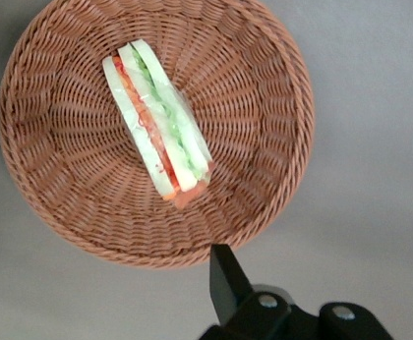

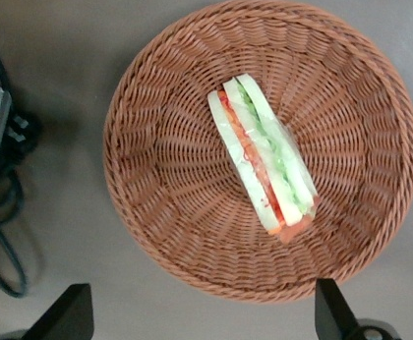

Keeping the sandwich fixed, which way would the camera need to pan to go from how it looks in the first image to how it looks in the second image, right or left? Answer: Left
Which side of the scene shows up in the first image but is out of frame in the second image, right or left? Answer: Right
